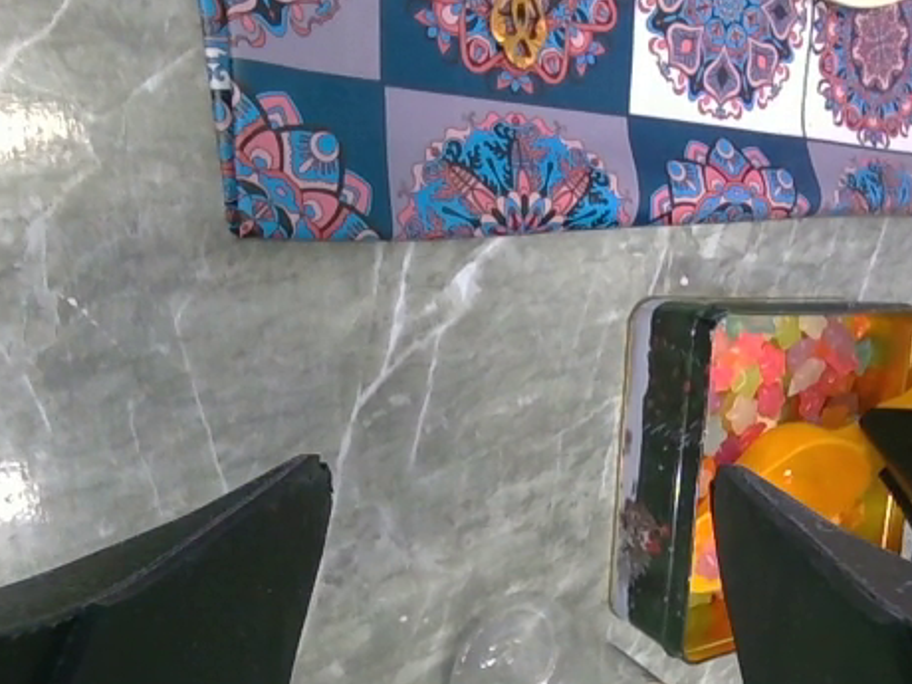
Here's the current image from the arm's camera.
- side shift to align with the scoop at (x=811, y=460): 0.13 metres to the right
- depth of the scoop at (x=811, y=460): 0.37 metres
